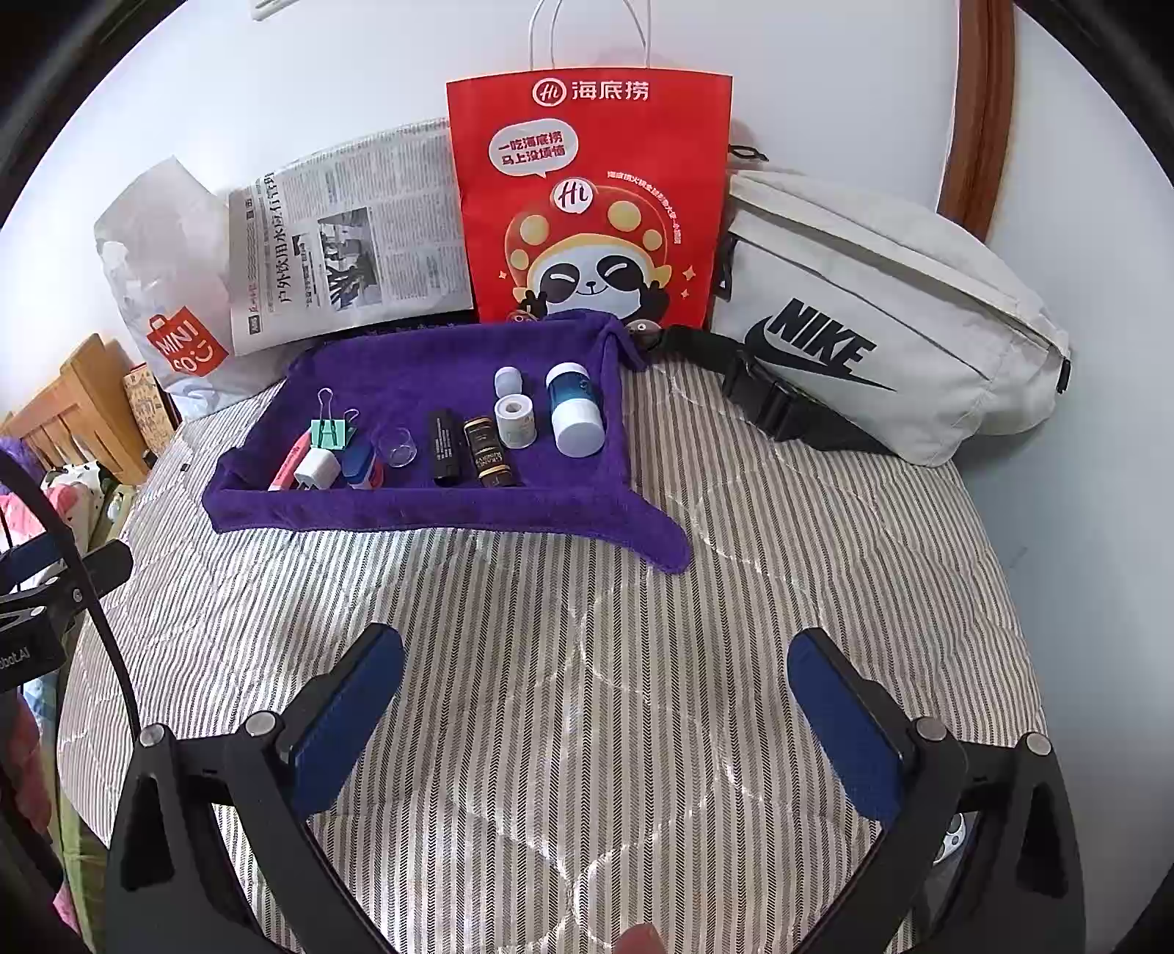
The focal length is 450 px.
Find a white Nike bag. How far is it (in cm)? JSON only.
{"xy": [866, 299], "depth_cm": 27.9}
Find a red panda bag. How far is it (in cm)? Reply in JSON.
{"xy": [593, 173], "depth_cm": 30.4}
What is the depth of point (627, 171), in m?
0.30
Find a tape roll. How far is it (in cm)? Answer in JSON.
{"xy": [515, 409], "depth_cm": 33.4}
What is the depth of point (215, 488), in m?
0.28
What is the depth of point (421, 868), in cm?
16.3
